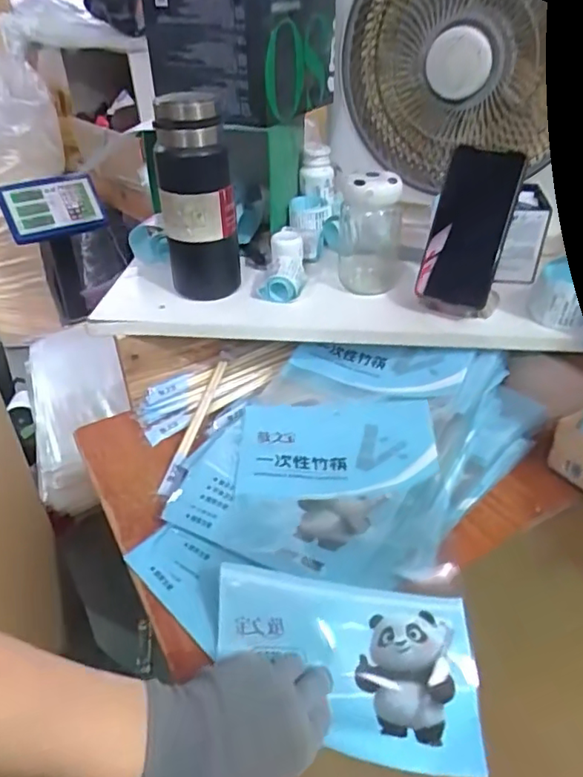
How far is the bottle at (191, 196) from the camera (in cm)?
63.5
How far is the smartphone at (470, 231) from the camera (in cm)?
60.7
